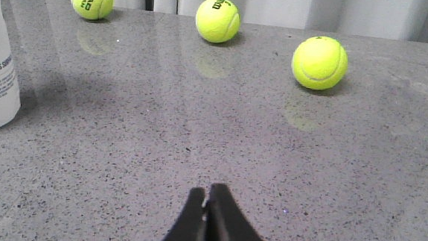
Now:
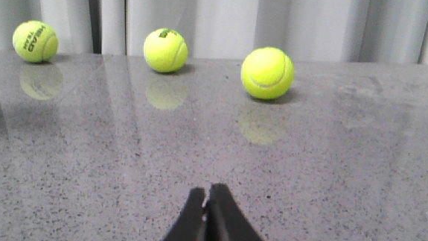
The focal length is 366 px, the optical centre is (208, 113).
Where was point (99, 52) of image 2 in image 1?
[151, 7]
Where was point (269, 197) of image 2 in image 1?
[306, 214]
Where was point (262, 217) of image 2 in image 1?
[298, 236]
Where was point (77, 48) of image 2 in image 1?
[130, 1]
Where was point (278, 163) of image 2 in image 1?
[319, 173]
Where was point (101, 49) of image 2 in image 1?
[153, 3]
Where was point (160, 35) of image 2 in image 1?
[213, 5]
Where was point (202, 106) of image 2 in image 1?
[250, 92]
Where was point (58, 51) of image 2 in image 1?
[113, 6]
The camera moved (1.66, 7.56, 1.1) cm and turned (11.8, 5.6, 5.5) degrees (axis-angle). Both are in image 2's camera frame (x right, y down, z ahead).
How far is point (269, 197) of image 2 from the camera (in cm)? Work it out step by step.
Match in image 1: (306, 214)
Lens distortion: small
Corrected for the turn = (306, 214) rotated by (-11.8, -5.6, -5.5) degrees = (288, 289)
Parallax in y = 289 - 197 = 92 px
Pixels from centre = 289 - 113 = 176 px
Depth = (focal length * move down - pixels from centre * move ahead) / parallax = (366 * 7.56 - 176 * 1.1) / 92 = (2766.96 - 193.6) / 92 = 2573.36 / 92 = 28.0 cm
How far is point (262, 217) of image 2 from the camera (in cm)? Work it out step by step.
Match in image 1: (298, 236)
Lens distortion: small
Corrected for the turn = (298, 236) rotated by (-11.8, -5.6, -5.5) degrees = (283, 315)
Parallax in y = 315 - 217 = 98 px
Pixels from centre = 315 - 113 = 202 px
Depth = (focal length * move down - pixels from centre * move ahead) / parallax = (366 * 7.56 - 202 * 1.1) / 98 = (2766.96 - 222.2) / 98 = 2544.76 / 98 = 26.0 cm
